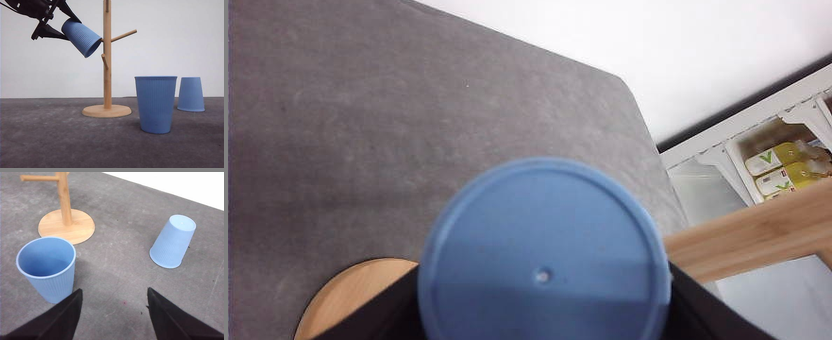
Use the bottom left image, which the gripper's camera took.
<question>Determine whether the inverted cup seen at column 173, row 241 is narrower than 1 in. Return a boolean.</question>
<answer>False</answer>
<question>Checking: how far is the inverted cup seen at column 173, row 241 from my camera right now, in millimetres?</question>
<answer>About 337 mm from the camera.</answer>
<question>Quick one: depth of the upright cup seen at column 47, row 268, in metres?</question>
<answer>It's roughly 0.302 m from the lens.</answer>
